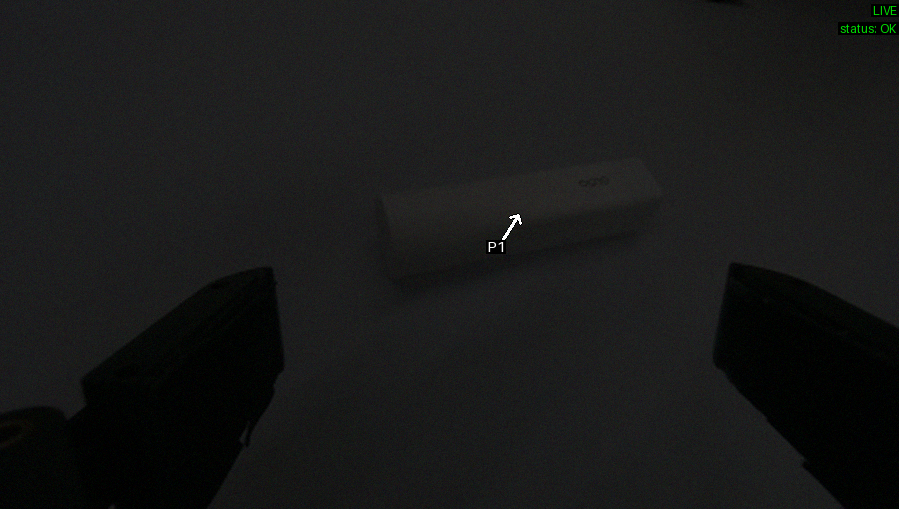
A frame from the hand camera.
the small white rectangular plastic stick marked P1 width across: 24 mm.
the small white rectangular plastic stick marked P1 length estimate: 90 mm.
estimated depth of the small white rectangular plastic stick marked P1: 137 mm.
